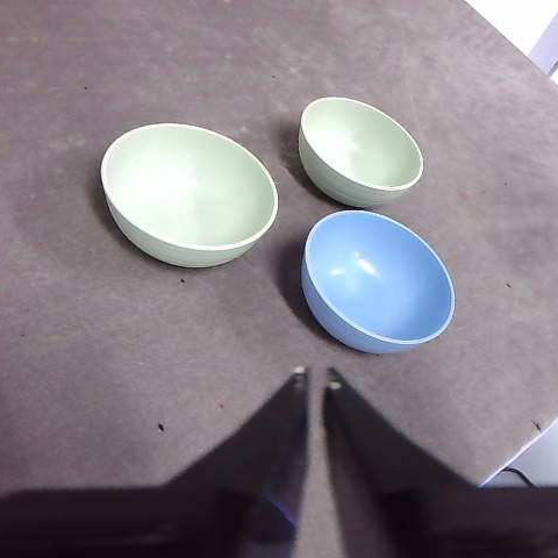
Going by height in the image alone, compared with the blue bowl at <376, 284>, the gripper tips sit lower.
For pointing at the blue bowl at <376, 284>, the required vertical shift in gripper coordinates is down.
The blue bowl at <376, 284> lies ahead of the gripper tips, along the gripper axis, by 349 mm.
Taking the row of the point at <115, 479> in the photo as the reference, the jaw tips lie above it.
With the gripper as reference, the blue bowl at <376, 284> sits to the right.
